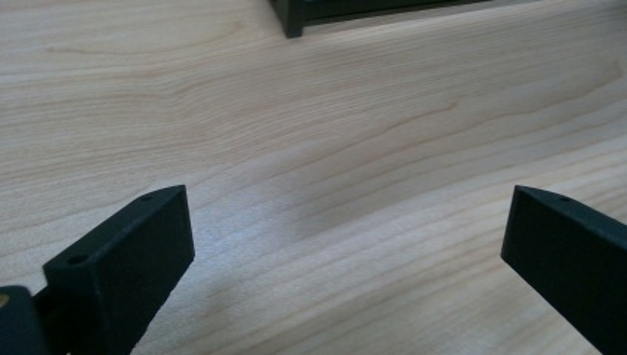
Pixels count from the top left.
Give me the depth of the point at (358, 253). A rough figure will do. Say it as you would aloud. fifteen centimetres
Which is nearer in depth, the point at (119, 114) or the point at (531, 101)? the point at (119, 114)
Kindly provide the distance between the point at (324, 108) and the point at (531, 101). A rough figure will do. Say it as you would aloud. fifteen centimetres
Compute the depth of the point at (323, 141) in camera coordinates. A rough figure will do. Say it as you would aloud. eighteen centimetres
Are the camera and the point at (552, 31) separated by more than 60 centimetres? no
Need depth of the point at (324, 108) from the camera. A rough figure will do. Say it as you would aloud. nineteen centimetres
